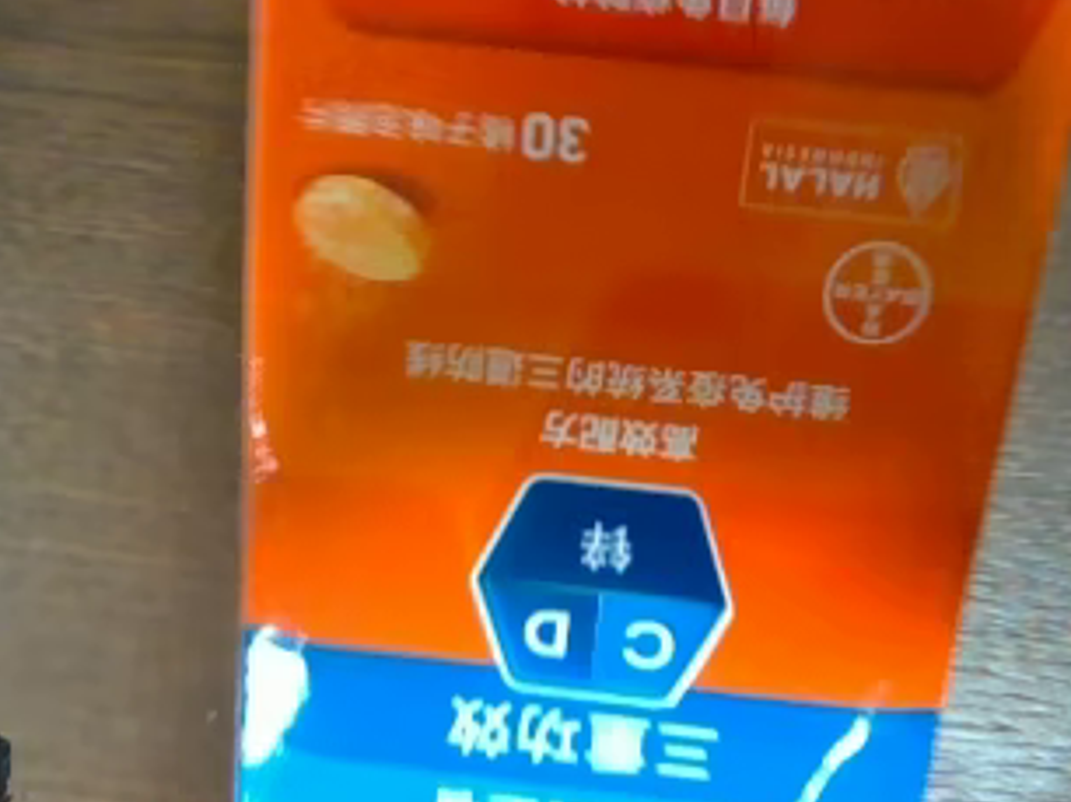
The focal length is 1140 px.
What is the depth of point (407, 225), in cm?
9.7
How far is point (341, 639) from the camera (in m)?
0.11
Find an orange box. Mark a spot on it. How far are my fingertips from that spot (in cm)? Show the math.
Where the fingertips would meet: at (501, 714), depth ~ 9.5 cm
Orange box: at (659, 148), depth ~ 9.4 cm
Ahead = object depth - fingertip depth = 9.4 - 9.5 = -0.1 cm
Right of the fingertips ~ 1.3 cm
Down from the fingertips ~ -4.7 cm
Distance = sqrt(ahead**2 + right**2 + down**2) = sqrt((-0.1)**2 + 1.3**2 + (-4.7)**2) = 4.9 cm
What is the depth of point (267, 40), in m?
0.10
